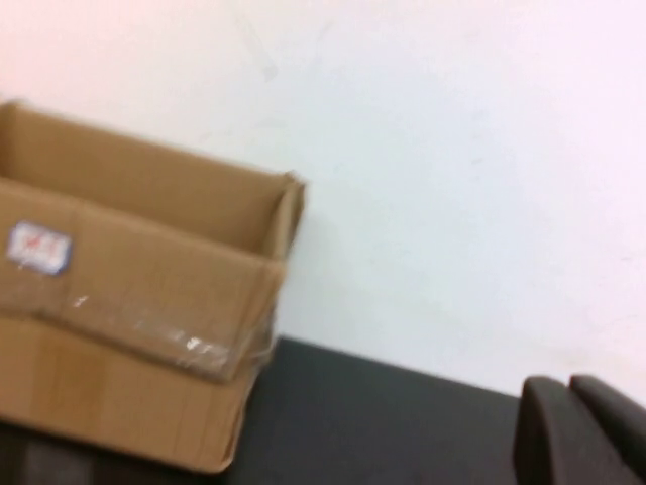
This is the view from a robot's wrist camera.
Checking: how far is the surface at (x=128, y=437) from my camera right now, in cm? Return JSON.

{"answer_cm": 43.5}

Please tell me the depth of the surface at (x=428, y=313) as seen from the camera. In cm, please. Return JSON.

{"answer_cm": 63.7}

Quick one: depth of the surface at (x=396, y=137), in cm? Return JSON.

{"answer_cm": 57.4}

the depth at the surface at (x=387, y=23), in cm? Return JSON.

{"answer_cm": 54.0}

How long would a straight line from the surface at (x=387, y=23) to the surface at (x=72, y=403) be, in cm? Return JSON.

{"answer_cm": 40.0}

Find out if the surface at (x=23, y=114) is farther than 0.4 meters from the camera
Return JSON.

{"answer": true}

